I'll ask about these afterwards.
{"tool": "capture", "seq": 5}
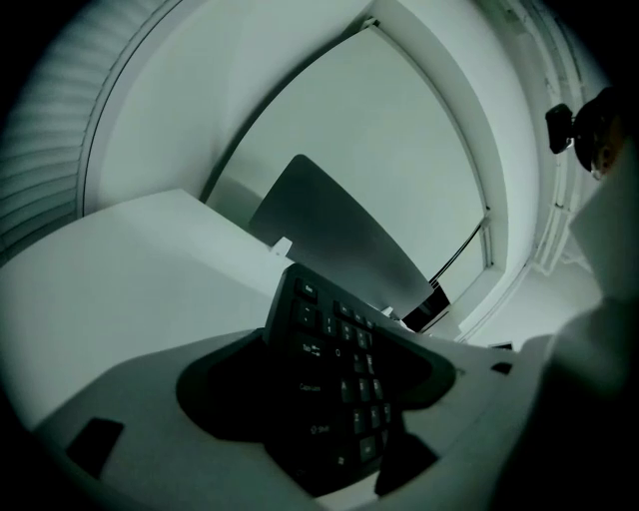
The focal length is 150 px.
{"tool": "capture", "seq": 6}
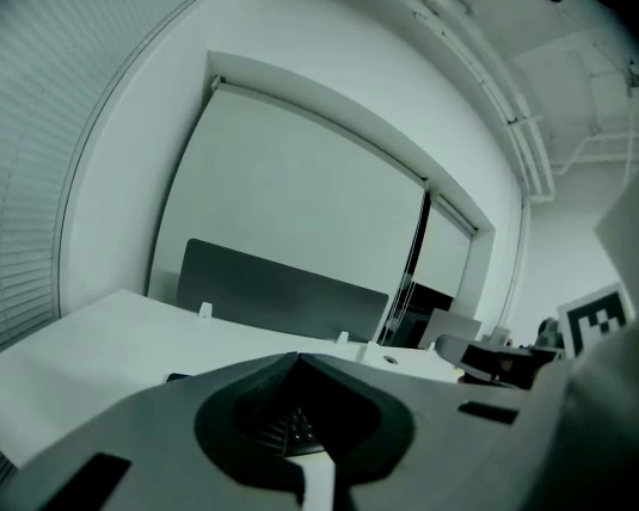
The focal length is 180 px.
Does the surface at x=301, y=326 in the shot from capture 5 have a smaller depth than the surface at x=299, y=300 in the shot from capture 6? Yes
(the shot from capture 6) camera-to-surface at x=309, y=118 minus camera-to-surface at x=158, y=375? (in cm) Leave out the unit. 51.2
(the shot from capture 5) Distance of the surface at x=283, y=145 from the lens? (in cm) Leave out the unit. 43.1
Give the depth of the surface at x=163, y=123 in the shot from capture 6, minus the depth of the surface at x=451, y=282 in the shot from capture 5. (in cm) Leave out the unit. -61.5
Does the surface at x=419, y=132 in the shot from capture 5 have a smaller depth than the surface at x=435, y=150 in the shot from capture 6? Yes
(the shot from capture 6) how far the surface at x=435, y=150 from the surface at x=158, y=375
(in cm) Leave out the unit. 143.3
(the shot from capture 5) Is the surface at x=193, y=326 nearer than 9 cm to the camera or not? No
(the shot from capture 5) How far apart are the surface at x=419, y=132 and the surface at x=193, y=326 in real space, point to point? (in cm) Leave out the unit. 88.2
